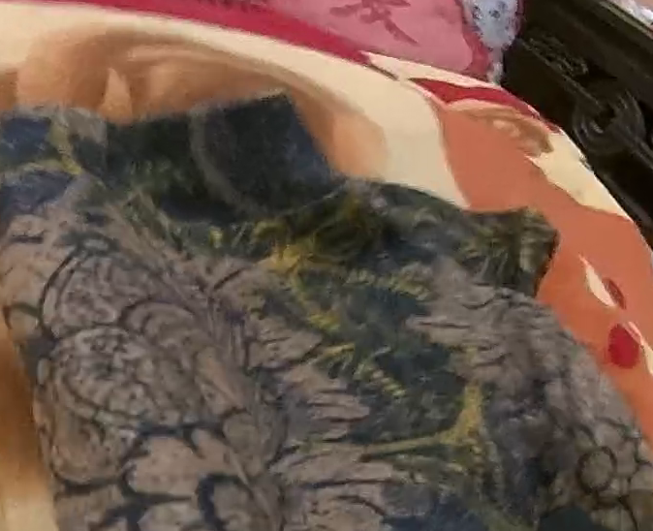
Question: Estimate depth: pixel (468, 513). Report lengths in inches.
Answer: 5.4 in.

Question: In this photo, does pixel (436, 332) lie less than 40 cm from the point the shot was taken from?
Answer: yes

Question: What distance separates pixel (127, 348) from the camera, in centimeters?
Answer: 10.4 cm.

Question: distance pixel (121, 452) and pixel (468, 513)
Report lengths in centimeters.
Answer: approx 9.0 cm

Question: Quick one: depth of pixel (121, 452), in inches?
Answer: I'd say 3.5 in.

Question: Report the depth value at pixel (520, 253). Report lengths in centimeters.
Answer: Around 23.4 cm.

